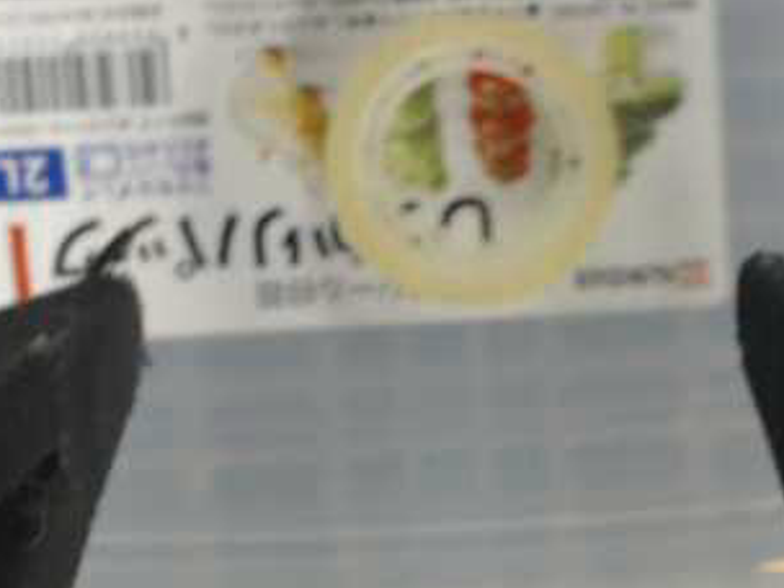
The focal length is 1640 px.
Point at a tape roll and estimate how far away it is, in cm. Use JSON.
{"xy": [558, 158], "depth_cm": 24.8}
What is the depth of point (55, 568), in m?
0.142
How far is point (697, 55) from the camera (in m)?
0.247
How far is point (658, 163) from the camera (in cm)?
24.9
